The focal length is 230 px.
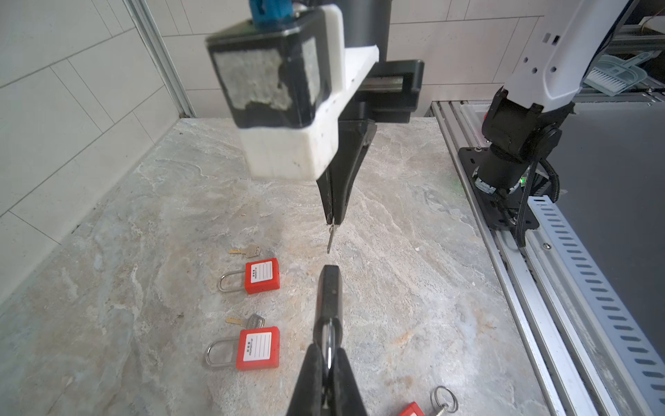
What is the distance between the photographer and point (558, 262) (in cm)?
32.6

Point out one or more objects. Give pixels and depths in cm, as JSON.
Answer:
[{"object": "stone table", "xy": [424, 288], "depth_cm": 32.1}, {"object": "black padlock", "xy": [329, 291], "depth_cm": 10.6}]

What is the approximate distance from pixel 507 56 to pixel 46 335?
99.3 centimetres

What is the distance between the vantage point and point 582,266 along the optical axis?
320 millimetres

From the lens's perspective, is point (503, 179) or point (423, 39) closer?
point (503, 179)

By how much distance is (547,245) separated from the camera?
33.9cm

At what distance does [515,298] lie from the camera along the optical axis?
0.30 meters

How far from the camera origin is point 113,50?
0.52 metres

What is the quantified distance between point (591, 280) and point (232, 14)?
0.82 meters

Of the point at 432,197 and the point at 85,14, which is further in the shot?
the point at 85,14

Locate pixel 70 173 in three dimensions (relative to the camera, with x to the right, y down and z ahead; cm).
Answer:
(-48.4, -8.7, 44.8)

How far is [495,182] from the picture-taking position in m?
0.40

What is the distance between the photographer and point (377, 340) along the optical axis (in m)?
0.28

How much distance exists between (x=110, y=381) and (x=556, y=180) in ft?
2.37

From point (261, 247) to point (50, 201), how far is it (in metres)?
0.41

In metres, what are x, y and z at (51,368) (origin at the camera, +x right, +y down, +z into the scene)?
(-0.337, 0.172, 0.289)

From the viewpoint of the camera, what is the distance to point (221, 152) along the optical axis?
1.834ft

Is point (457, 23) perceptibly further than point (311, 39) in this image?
Yes
